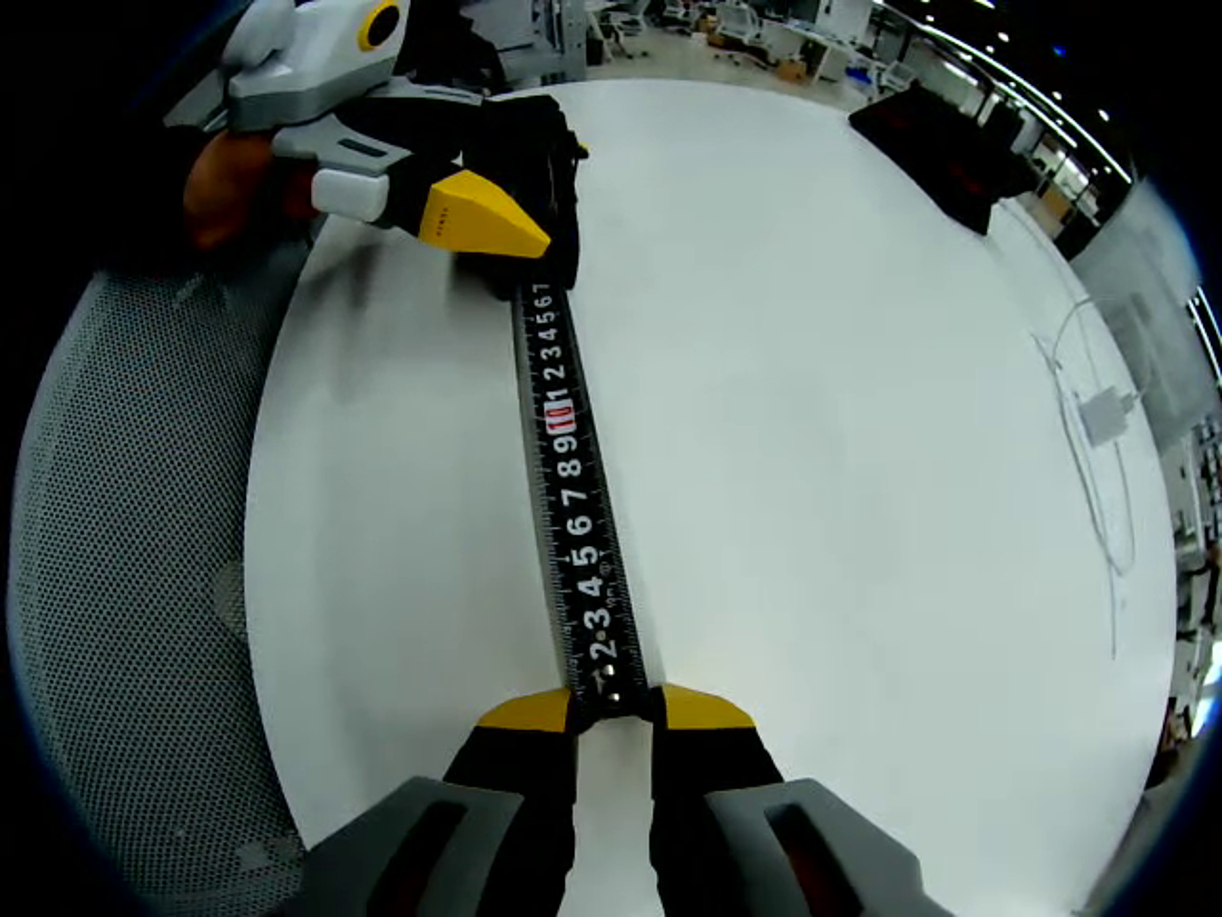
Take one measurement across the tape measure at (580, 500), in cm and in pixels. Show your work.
Actual span ~ 2.3 cm
Edge pixels: (536, 510), (607, 495)
Span in pixels = sqrt((607 - 536)**2 + (510 - 495)**2) = 73 px
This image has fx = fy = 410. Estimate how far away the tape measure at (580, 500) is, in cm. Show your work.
Depth = focal length * actual span / span in pixels = 410 * 2.3 / 73 = 12.9 cm
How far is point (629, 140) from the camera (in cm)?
22.2
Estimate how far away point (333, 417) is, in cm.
15.6
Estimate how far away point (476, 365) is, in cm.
16.2
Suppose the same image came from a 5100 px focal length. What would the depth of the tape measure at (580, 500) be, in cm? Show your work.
Depth = focal length * actual span / span in pixels = 5100 * 2.3 / 73 = 160.7 cm
